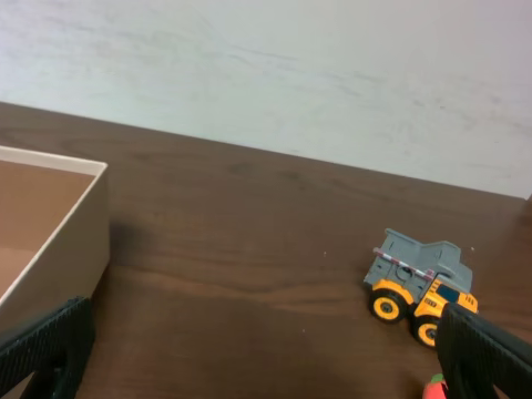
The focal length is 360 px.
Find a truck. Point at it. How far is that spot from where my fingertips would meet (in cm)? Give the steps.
Where the fingertips would meet: pixel (258, 330), depth ~ 9.5 cm
Truck: pixel (419, 277), depth ~ 31.0 cm
Ahead = object depth - fingertip depth = 31.0 - 9.5 = 21.5 cm
Right of the fingertips ~ 13.9 cm
Down from the fingertips ~ 3.4 cm
Total distance = sqrt(ahead**2 + right**2 + down**2) = sqrt(21.5**2 + 13.9**2 + 3.4**2) = 25.8 cm
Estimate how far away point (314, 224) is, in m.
0.454
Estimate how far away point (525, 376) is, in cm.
6.3
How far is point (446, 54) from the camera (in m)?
0.532
